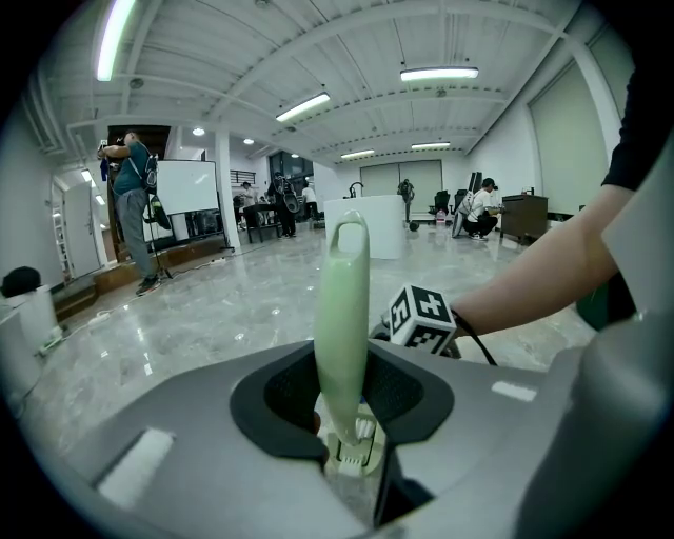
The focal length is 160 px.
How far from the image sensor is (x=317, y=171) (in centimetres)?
653.8

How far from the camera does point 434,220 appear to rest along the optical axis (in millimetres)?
5678

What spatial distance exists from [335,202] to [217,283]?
1249mm

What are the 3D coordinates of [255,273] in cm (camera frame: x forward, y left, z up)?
(129.3, 73.7, -8.0)

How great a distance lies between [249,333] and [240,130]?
424.8cm

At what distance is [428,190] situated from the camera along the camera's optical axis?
5504mm

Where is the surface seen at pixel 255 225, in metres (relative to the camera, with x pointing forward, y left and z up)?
(3.413, 1.973, 0.900)

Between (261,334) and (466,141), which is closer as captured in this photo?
(261,334)

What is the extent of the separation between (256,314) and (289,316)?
0.579ft

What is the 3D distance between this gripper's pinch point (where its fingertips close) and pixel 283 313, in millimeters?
669

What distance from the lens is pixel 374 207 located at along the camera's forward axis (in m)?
1.299

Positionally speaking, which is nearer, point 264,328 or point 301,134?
point 264,328

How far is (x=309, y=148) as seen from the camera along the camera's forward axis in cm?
459.0

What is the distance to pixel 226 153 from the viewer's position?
2.425 meters

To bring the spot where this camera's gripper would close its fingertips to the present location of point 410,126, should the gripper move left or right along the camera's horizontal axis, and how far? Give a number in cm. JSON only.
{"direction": "right", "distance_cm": 193.7}

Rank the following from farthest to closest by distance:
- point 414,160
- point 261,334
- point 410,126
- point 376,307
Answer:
point 414,160, point 410,126, point 376,307, point 261,334

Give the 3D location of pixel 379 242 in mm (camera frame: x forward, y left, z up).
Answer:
(1374, -354, 191)

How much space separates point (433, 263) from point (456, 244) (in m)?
1.018

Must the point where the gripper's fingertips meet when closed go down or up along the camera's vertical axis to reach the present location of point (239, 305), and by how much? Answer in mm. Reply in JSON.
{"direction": "down", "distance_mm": 177}

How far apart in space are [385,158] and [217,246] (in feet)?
21.293

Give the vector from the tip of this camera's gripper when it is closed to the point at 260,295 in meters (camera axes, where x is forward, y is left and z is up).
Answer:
(0.778, 0.483, -0.135)

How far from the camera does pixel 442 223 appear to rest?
12.140 ft

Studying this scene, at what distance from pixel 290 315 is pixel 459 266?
4.028 feet

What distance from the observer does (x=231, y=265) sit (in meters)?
1.610

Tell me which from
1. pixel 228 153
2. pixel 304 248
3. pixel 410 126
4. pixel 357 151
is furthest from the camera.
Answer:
pixel 357 151

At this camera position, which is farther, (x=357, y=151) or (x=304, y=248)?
(x=357, y=151)

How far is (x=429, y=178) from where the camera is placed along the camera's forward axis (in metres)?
5.326
